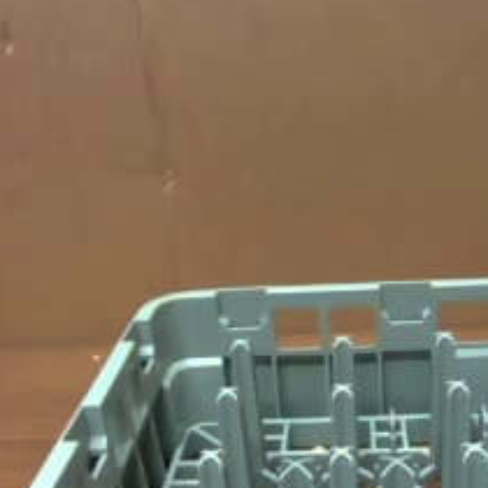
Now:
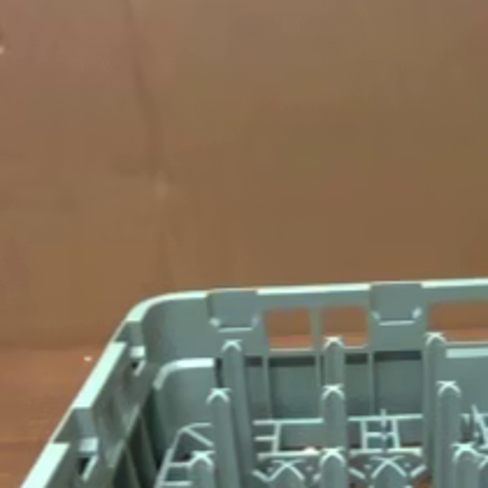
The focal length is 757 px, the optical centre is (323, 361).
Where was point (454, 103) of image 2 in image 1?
[463, 102]
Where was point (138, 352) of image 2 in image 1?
[147, 350]
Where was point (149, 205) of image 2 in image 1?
[158, 204]
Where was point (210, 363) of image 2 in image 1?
[218, 362]
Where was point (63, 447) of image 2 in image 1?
[73, 445]
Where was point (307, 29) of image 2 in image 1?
[317, 28]
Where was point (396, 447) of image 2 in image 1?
[404, 447]
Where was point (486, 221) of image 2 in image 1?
out of view
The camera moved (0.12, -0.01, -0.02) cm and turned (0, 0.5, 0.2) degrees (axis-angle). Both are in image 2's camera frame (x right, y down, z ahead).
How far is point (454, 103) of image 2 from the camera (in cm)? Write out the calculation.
Same point in image 1: (463, 102)
Lens distortion: small
With the camera's turn undone = (463, 102) rotated by (0, -0.5, -0.2) degrees = (455, 102)
Disparity in x = 455 − 454 = 1 px, too small to triangulate
Depth by eye ≈ 55.3 cm
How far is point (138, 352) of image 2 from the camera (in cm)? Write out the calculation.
Same point in image 1: (147, 350)
Lens distortion: small
With the camera's turn undone = (147, 350) rotated by (0, -0.5, -0.2) degrees = (140, 351)
Disparity in x = 140 − 138 = 2 px, too small to triangulate
Depth by eye ≈ 41.1 cm
